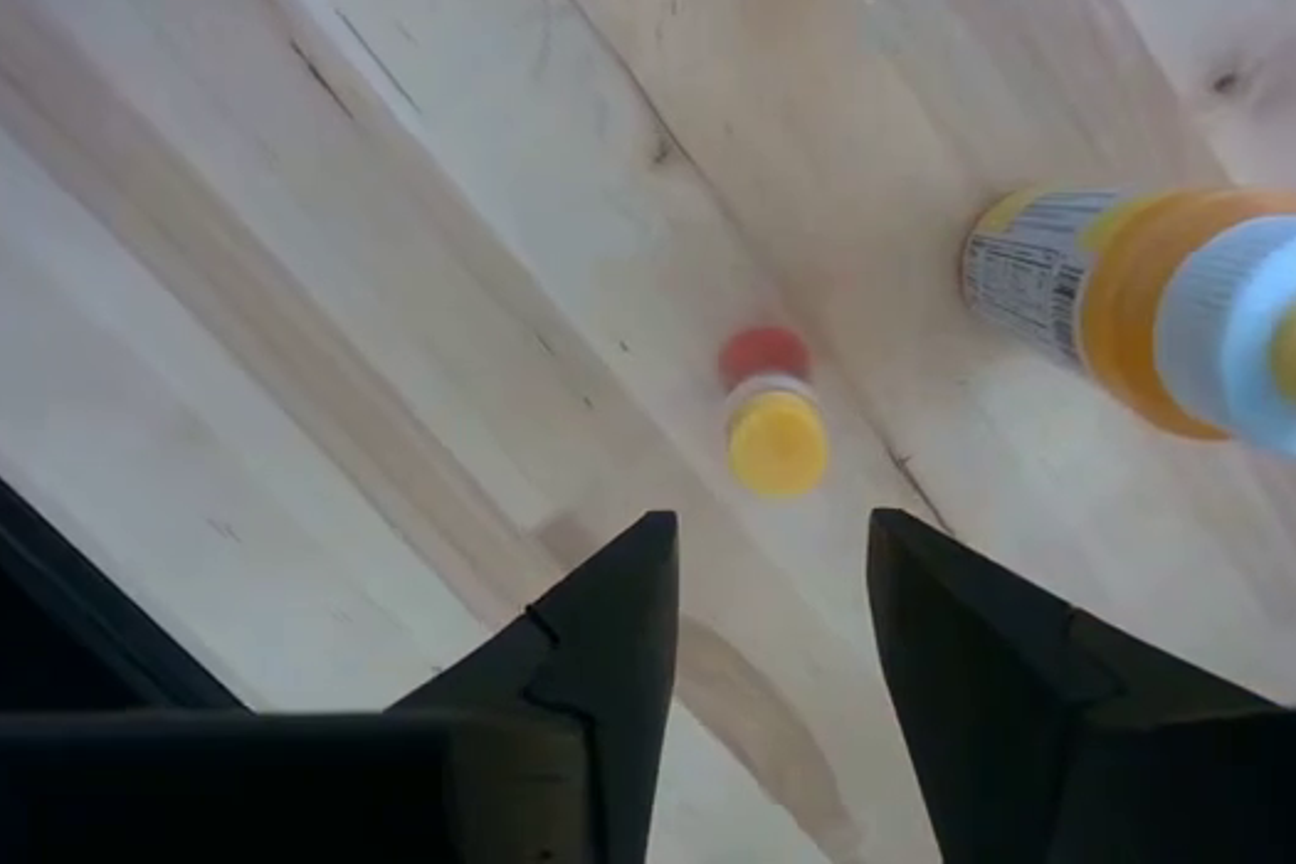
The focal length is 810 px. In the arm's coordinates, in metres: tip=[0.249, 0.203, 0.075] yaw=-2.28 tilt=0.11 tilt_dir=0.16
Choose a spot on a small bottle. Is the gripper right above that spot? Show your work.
Small bottle: pixel (786, 420)
Going straight down, the gripper lands at: (792, 495)
Gap right in the picture ~ -0.001 m
Gap up in the picture ~ 0.012 m
Picture right, in the arm's axes = (cos(yaw), sin(yaw)) = (cos(-2.28), sin(-2.28)) = (-0.651, -0.759)
Picture up, in the arm's axes = (-sin(yaw), cos(yaw)) = (0.759, -0.651)
Move = gap right * picture right + gap up * picture up = -0.001 * (-0.651, -0.759) + 0.012 * (0.759, -0.651) = (0.010, -0.007) m
Goal = tip + move = (0.249, 0.203) + (0.010, -0.007) = (0.259, 0.196) m
Length of the move = sqrt(0.010**2 + (-0.007)**2) = 0.012 m
Lined up (within 0.02 m)? 0.012 < 0.02, so yes
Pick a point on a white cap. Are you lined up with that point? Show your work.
White cap: pixel (1279, 257)
Going straight down, the gripper lands at: (792, 495)
Gap right in the picture ~ 0.052 m
Gap up in the picture ~ 0.041 m
Picture right, in the arm's axes = (cos(yaw), sin(yaw)) = (cos(-2.28), sin(-2.28)) = (-0.651, -0.759)
Picture up, in the arm's axes = (-sin(yaw), cos(yaw)) = (0.759, -0.651)
Move = gap right * picture right + gap up * picture up = 0.052 * (-0.651, -0.759) + 0.041 * (0.759, -0.651) = (-0.003, -0.066) m
Goal = tip + move = (0.249, 0.203) + (-0.003, -0.066) = (0.246, 0.137) m
Length of the move = sqrt((-0.003)**2 + (-0.066)**2) = 0.066 m
Lined up (within 0.02 m)? 0.066 >= 0.02, so no
